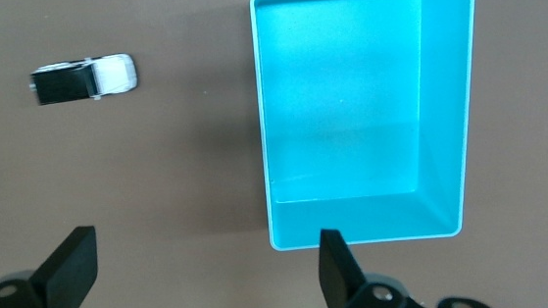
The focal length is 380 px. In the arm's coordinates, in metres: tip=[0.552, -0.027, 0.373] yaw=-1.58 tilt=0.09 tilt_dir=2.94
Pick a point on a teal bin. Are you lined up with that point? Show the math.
Teal bin: pixel (364, 62)
Going straight down, the gripper lands at: (231, 87)
Gap right in the picture ≈ 0.183 m
Gap up in the picture ≈ 0.035 m
Picture right, in the arm's axes = (cos(yaw), sin(yaw)) = (cos(-1.58), sin(-1.58)) = (-0.009, -1.000)
Picture up, in the arm's axes = (-sin(yaw), cos(yaw)) = (1.000, -0.009)
Move = gap right * picture right + gap up * picture up = 0.183 * (-0.009, -1.000) + 0.035 * (1.000, -0.009) = (0.033, -0.183) m
Goal = tip + move = (0.552, -0.027) + (0.033, -0.183) = (0.585, -0.210) m
Length of the move = sqrt(0.033^2 + (-0.183)^2) = 0.186 m
Lined up (within 0.02 m)? 0.186 >= 0.02, so no
